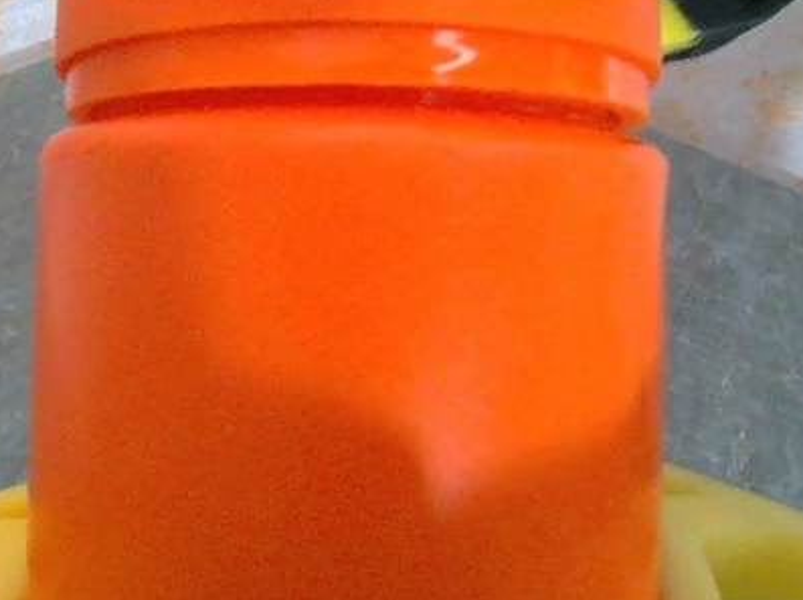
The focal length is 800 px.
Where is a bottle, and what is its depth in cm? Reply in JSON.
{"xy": [346, 322], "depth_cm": 5.1}
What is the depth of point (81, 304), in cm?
5.7
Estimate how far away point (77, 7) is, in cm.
6.0
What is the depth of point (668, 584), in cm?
6.2
